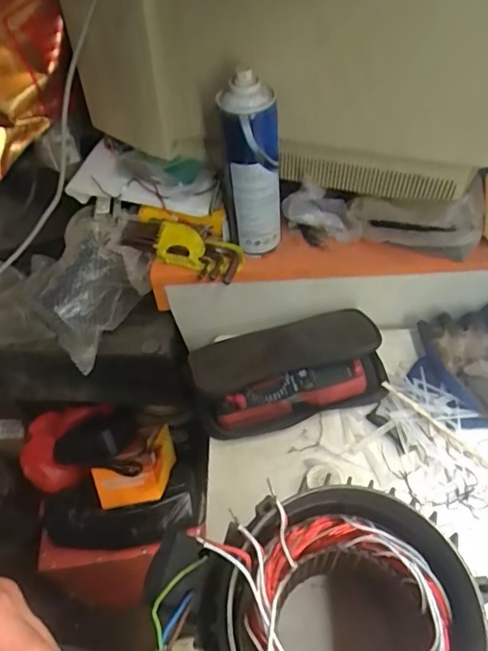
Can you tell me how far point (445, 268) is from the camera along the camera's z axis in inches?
24.63

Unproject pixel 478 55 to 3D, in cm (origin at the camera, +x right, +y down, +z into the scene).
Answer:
(27.3, -31.4, 58.2)

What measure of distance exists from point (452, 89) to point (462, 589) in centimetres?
55.4

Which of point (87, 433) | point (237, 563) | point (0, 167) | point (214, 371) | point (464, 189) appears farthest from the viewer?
point (87, 433)

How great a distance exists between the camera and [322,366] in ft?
1.965

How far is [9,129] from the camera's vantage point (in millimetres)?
680

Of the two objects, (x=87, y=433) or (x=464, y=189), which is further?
(x=87, y=433)

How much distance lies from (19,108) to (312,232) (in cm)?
40.3

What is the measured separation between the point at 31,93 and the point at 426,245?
0.514 m

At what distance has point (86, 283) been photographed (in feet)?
2.147

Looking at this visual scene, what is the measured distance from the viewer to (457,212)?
22.28 inches

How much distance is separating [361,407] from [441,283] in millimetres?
191

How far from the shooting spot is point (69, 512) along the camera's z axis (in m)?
0.824

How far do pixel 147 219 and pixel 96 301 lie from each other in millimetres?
135

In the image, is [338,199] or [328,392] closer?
[328,392]

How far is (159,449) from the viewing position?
0.866m

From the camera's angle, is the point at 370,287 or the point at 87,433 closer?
the point at 370,287

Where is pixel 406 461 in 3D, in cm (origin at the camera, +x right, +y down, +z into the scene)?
(18.8, 15.8, 57.9)

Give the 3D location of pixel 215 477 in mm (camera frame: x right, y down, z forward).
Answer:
(-33, 178, 584)

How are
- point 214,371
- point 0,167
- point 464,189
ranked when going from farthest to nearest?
1. point 0,167
2. point 214,371
3. point 464,189

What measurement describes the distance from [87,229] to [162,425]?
16.11 inches

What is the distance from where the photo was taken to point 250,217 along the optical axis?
0.603 metres

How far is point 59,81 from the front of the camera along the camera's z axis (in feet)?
2.030
